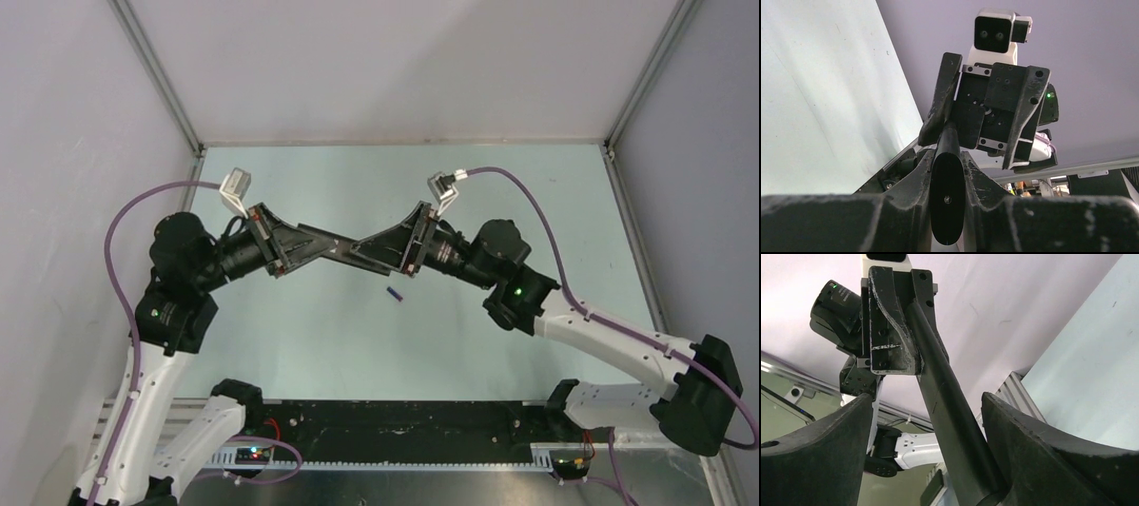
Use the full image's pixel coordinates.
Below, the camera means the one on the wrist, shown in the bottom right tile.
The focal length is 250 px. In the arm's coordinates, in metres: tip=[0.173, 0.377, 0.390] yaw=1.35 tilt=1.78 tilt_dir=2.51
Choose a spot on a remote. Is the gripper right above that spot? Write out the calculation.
Remote: pixel (946, 403)
Where the gripper would land: (929, 399)
Error right in the picture ≈ 0.011 m
Error up in the picture ≈ -0.018 m
Picture right, in the arm's axes = (cos(yaw), sin(yaw)) = (cos(1.35), sin(1.35)) = (0.219, 0.976)
Picture up, in the arm's axes = (-sin(yaw), cos(yaw)) = (-0.976, 0.219)
Move = error right × picture right + error up × picture up = 0.011 × (0.219, 0.976) + (-0.018) × (-0.976, 0.219) = (0.020, 0.007) m
New position = tip + move = (0.173, 0.377) + (0.020, 0.007) = (0.193, 0.384) m
Length of the move = √(0.020² + 0.007²) = 0.021 m
Lined up (within 0.02 m)? 0.021 ≥ 0.02, so no
